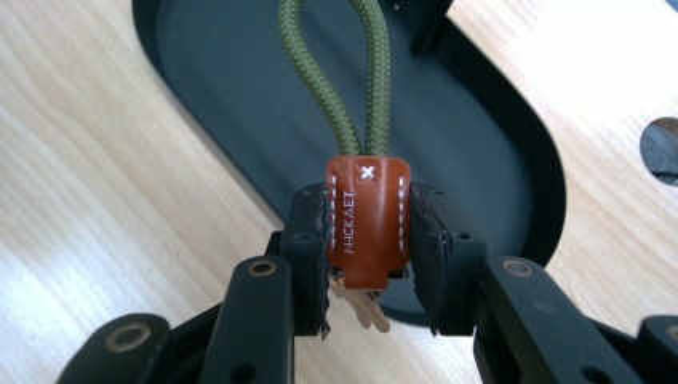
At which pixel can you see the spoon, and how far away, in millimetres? There isn't a spoon in this view.
closer one? point <390, 132> / point <502, 269>
Tell me briefly. Point <502, 269>, I think.
Does this frame include the key fob? Yes.
Give a pixel on the black oval tray, and its distance along the optical axis in millimetres. <486, 152>, 225 mm
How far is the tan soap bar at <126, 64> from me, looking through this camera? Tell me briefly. This photo doesn't show any tan soap bar.
